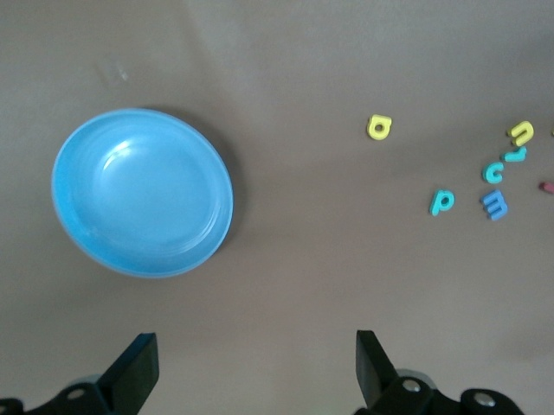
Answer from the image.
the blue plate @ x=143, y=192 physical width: 19 cm
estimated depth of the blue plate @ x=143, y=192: 39 cm
